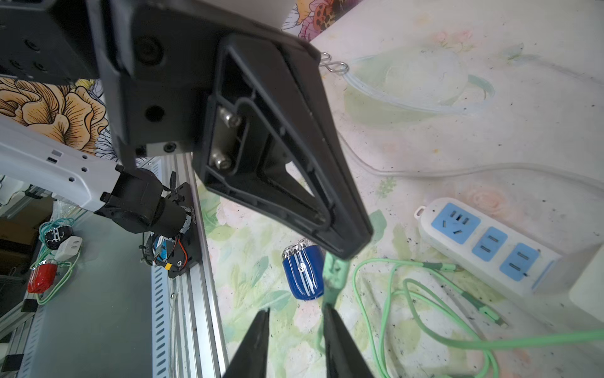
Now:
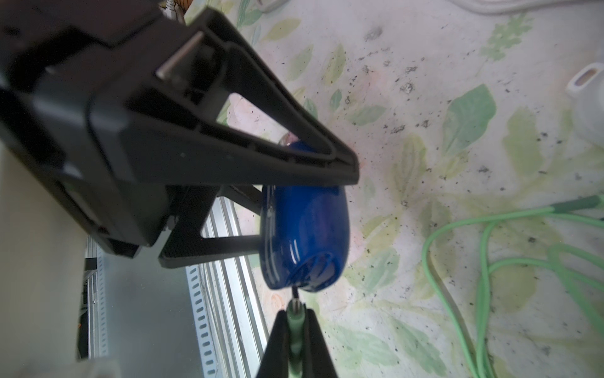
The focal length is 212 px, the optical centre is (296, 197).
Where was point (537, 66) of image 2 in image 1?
[401, 203]
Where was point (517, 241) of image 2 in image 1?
[407, 302]
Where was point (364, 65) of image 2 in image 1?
hidden
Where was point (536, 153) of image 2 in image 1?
[407, 249]
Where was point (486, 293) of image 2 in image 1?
[395, 341]
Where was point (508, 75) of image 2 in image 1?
[390, 206]
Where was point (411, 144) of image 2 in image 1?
hidden
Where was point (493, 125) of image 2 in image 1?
[386, 232]
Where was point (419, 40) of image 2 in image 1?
hidden
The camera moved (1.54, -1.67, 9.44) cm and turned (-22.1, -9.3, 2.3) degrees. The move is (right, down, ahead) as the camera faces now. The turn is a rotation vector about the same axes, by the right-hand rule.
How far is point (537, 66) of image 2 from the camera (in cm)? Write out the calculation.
Same point in image 1: (401, 203)
Lens distortion: small, but non-square pixels can throw off triangulation
Estimated depth ≈ 15.0 cm
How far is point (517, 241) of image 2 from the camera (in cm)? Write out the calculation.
Same point in image 1: (407, 302)
Lens distortion: small, but non-square pixels can throw off triangulation
Estimated depth ≈ 14.5 cm
